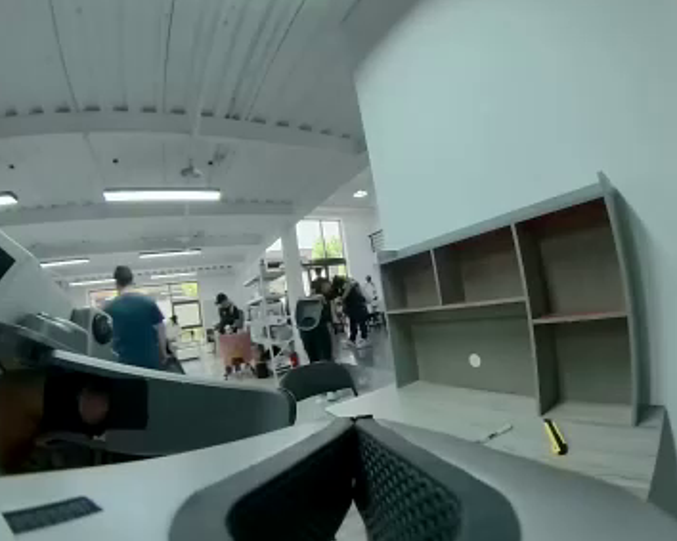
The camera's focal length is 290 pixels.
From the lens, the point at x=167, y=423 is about 9.7 centimeters away.
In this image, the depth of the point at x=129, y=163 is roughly 265.5 centimeters.
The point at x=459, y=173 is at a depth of 99.6 centimeters.
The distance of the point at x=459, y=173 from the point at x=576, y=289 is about 57.7 centimeters.
